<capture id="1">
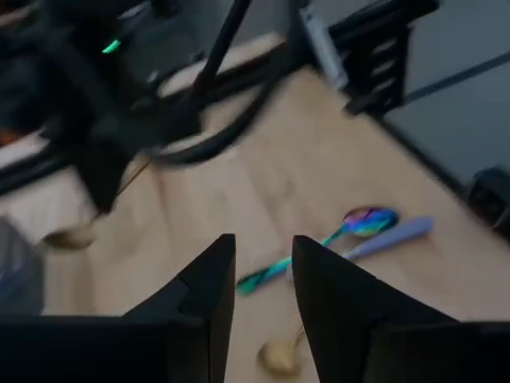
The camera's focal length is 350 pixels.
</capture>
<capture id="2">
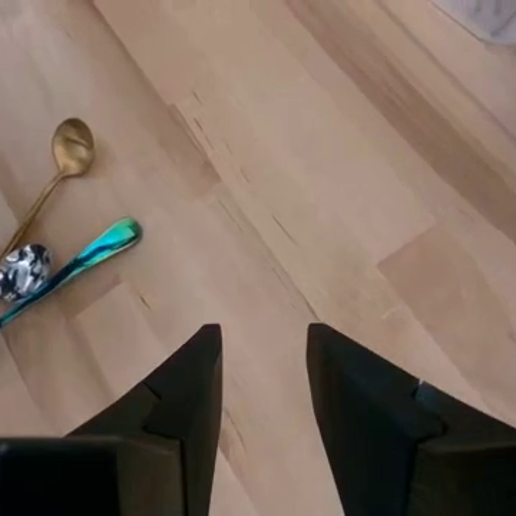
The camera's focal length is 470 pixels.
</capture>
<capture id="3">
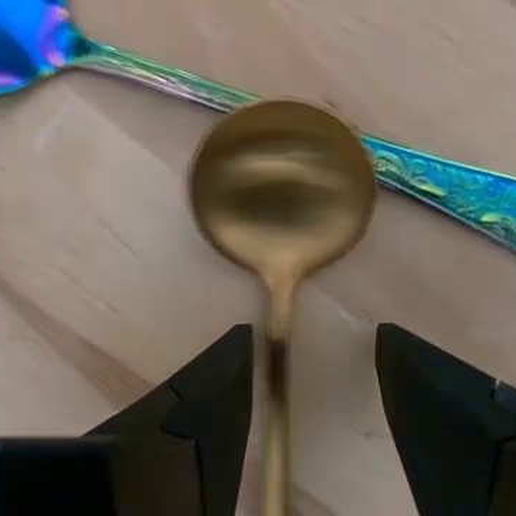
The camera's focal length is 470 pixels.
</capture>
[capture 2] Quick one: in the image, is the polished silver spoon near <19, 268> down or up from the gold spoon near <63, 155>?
down
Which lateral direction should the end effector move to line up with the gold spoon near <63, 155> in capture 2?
left
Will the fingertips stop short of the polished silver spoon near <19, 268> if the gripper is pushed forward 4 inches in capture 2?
yep
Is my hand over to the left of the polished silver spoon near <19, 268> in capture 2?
nope
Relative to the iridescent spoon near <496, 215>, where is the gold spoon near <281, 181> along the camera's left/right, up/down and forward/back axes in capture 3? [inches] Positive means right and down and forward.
(-1.9, -0.3, -0.2)
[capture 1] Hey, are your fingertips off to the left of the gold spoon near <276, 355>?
yep
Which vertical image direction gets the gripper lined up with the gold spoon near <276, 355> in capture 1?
down
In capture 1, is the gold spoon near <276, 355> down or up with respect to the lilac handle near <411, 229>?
down
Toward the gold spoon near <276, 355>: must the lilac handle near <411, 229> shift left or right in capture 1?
left
